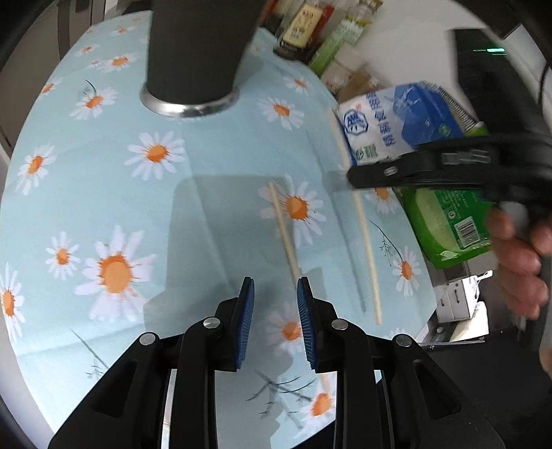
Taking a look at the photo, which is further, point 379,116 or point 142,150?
point 379,116

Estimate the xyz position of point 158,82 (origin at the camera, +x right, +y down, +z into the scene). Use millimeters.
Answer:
(-113, -141, 143)

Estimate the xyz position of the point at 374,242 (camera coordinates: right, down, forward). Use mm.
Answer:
(105, 12, 212)

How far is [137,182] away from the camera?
0.139 meters

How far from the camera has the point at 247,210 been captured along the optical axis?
6.62 inches

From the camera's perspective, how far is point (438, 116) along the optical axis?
17.8cm

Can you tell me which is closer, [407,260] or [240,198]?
[240,198]

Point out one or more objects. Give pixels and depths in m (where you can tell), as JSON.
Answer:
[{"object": "green package", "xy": [448, 225], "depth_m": 0.210}, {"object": "tall dark cup", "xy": [196, 55], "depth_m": 0.123}, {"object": "small white box", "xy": [455, 300]}]

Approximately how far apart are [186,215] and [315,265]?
11.0cm

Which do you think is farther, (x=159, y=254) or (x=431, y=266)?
(x=431, y=266)

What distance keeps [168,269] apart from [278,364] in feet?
0.339

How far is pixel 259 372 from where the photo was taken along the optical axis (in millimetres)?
127

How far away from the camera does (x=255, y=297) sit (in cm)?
14.7

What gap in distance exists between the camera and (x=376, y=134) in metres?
0.238

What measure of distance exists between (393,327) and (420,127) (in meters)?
0.239

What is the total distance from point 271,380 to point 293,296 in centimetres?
6.8

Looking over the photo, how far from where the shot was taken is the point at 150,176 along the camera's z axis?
0.476ft

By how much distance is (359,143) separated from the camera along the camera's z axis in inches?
9.48
